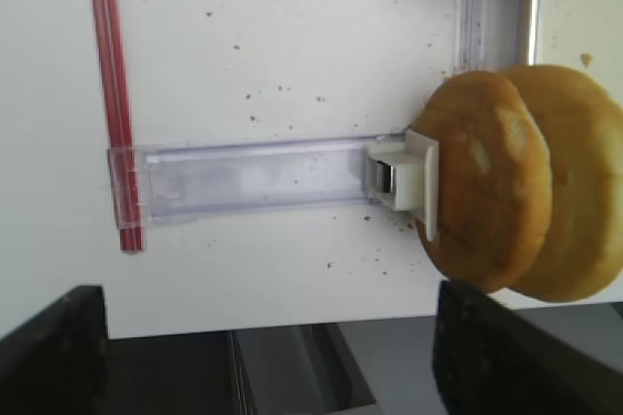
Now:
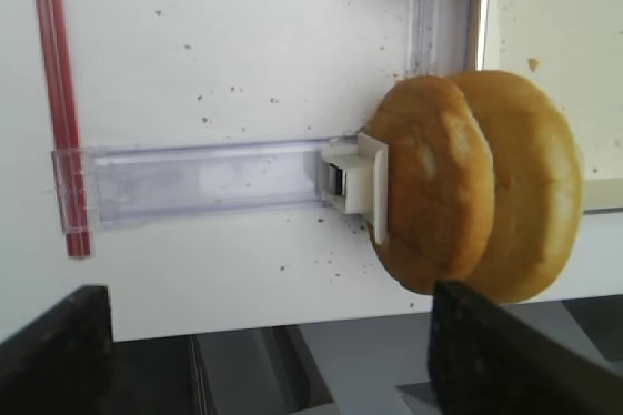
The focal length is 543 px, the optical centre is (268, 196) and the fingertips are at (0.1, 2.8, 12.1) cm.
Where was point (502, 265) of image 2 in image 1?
[559, 262]
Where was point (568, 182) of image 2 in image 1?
out of view
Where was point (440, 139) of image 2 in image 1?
[494, 134]
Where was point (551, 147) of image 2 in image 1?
[611, 141]
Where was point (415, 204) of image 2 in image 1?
[468, 200]
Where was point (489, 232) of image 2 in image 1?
[546, 228]
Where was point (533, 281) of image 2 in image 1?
[592, 279]
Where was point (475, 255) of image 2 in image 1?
[533, 252]
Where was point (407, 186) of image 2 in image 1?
[458, 183]
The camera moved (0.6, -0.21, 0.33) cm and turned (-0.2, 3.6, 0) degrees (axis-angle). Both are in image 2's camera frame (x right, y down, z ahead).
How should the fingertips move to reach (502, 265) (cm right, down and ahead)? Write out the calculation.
Same point in image 1: (559, 262)
Lens distortion: small, but the parallax is too slight for a reliable depth
Depth by eye ~ 20.7 cm
Right of the camera = (x - centre x) * depth / focal length = (502 - 268) * 20.7 / 543 = 8.9 cm
Down from the camera = (y - centre y) * depth / focal length = (265 - 196) * 20.7 / 543 = 2.6 cm
From the fingertips = (right, down, depth) - fingertips = (8.9, 2.6, 20.7) - (0.1, 2.8, 12.1) = (8.8, -0.2, 8.6) cm
Would closing now pinch that exact spot? no
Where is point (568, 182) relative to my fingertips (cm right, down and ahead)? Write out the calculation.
Same point in image 1: out of view, so can't triangulate
Depth by eye ~ 18.3 cm
Right of the camera = (x - centre x) * depth / focal length = (568 - 268) * 18.3 / 543 = 10.1 cm
Down from the camera = (y - centre y) * depth / focal length = (182 - 196) * 18.3 / 543 = -0.5 cm
From the fingertips = (right, down, depth) - fingertips = (10.1, -0.5, 18.3) - (0.1, 2.8, 12.1) = (10.0, -3.3, 6.2) cm
Would closing now pinch that exact spot? no
